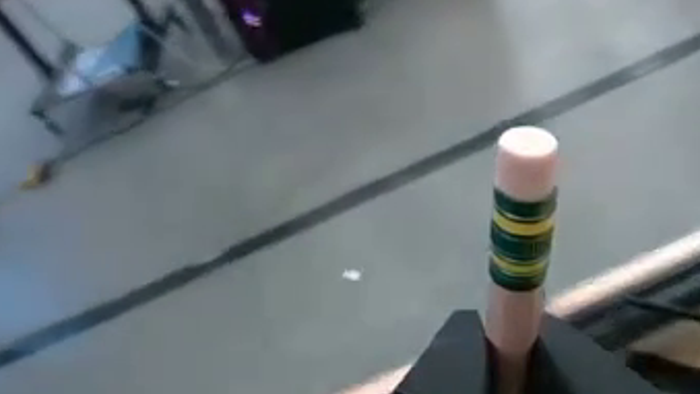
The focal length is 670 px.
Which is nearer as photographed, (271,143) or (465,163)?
(465,163)

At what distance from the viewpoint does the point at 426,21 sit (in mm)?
2566

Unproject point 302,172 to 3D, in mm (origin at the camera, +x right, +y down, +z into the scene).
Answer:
(-142, -77, 2192)

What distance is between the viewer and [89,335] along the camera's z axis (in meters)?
2.03

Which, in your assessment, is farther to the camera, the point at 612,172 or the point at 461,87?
the point at 461,87

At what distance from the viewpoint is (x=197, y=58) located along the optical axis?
2997 millimetres

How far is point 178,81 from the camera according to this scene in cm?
301.1

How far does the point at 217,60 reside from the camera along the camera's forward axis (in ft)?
9.75

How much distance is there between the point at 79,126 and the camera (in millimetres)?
3113

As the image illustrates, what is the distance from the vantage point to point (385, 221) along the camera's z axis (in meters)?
1.86

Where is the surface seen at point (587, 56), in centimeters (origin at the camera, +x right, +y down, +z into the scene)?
(73.7, -43.9, 201.1)

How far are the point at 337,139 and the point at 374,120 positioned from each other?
5.35 inches

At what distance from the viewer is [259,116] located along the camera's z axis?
2558 mm

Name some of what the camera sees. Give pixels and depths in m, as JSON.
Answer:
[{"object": "wooden pencil", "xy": [521, 238], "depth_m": 0.083}]

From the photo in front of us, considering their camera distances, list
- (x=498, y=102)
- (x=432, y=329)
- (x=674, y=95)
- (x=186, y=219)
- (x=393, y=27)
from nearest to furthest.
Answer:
(x=432, y=329)
(x=674, y=95)
(x=498, y=102)
(x=186, y=219)
(x=393, y=27)

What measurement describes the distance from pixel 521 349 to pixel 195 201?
2292 mm

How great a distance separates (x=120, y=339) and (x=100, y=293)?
0.810ft

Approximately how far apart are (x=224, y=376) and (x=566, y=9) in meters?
1.61
